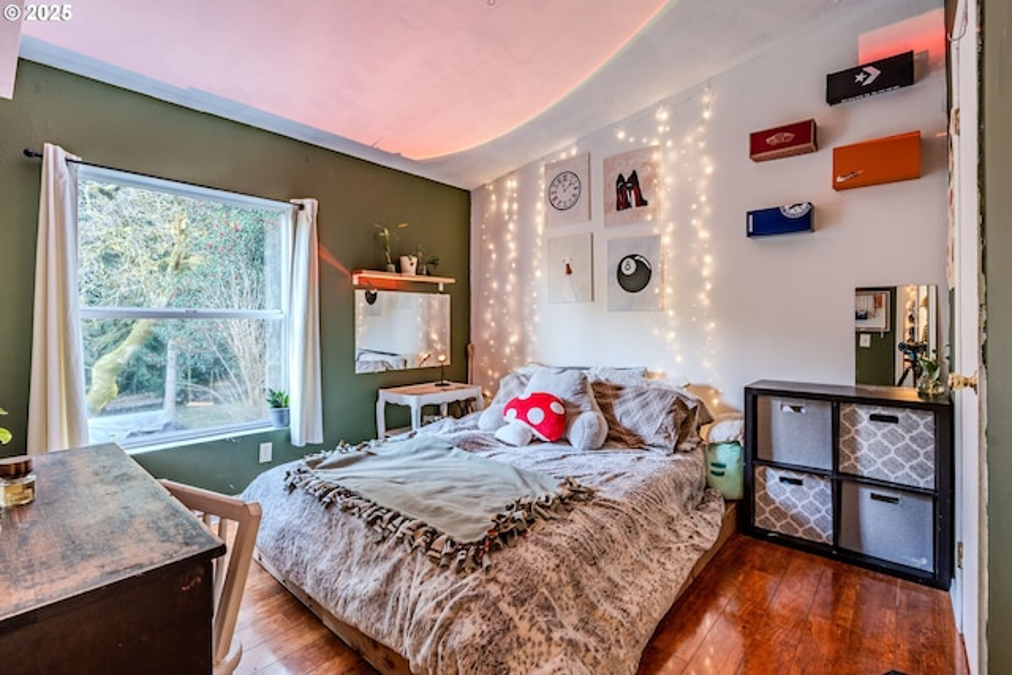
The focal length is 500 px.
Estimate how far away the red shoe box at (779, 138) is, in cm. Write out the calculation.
Endpoints: (749, 148), (817, 134)
Actual span: about 39.1 cm
Span in pixels = sqrt((817 - 749)^2 + (148 - 134)^2) = 69 px
Distance = focal length * actual span / span in pixels = 500 * 39.1 / 69 = 283.3 cm
